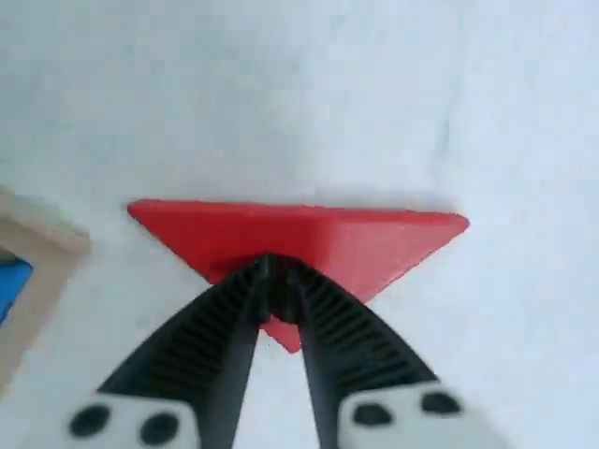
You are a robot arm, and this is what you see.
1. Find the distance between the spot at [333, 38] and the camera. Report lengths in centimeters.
9.9 cm
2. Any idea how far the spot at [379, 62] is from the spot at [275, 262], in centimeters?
5.9 cm
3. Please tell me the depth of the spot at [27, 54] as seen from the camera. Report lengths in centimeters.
10.0 cm
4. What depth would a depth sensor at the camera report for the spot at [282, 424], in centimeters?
14.1 cm
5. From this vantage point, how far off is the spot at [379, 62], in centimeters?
10.1 cm
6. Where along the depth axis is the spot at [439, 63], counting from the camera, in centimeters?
10.1 cm
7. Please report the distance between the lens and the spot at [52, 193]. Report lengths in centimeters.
11.2 cm
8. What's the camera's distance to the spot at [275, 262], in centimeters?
12.0 cm
